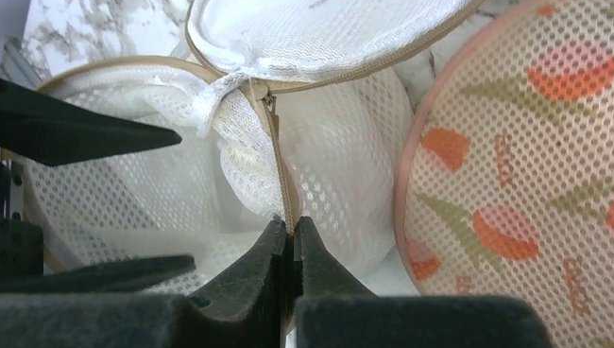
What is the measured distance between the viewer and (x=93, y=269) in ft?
0.557

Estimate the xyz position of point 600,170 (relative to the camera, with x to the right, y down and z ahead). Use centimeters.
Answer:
(10.4, -0.1, 14.2)

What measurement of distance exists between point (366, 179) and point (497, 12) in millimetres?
110

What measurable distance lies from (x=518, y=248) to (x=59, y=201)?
0.215 metres

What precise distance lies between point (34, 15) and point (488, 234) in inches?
23.73

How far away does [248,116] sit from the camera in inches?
6.08

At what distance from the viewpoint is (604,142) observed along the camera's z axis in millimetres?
142

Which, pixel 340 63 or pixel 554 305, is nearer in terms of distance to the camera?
pixel 340 63

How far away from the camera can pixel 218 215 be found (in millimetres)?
229

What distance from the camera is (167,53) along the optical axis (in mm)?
363

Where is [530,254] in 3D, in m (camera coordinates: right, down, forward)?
(0.090, 0.033, 0.164)

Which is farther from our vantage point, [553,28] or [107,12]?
[107,12]

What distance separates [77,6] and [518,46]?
18.60 inches

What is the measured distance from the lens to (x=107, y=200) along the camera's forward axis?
208 millimetres

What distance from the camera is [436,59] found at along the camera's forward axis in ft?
0.735

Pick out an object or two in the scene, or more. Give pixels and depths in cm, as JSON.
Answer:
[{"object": "flat orange floral pouch", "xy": [569, 180], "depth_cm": 15.0}]

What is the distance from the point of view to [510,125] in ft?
0.544

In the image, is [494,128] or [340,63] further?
[494,128]
